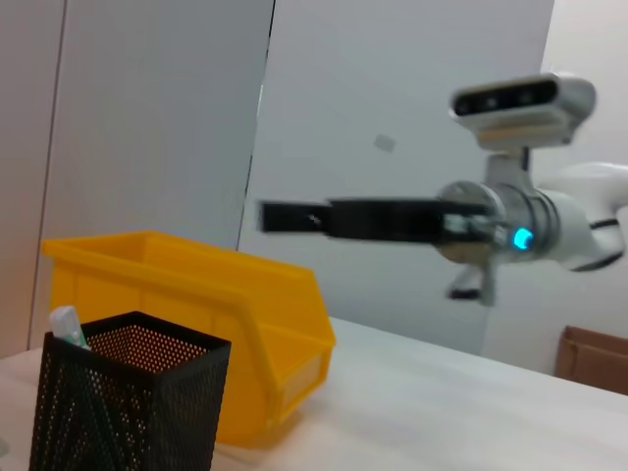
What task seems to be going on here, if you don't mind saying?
Possibly robotic pick-and-place
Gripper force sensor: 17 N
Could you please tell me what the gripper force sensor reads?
17 N
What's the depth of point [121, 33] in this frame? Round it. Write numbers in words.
Sixty centimetres.
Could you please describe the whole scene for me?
A black mesh holder with a light-coloured, pen-like item in it stands on a white surface in front of a yellow plastic bin. To the right, a blurry white robot arm with a dark gripper and a camera-like device reaches in, with a brown object at the far right edge. Pale grey panels form the background.
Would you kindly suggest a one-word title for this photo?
Robotics
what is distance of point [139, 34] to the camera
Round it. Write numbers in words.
Sixty-three centimetres.
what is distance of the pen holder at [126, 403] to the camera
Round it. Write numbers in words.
Twenty-nine centimetres.
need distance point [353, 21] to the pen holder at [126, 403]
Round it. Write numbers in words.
Seventy-five centimetres.
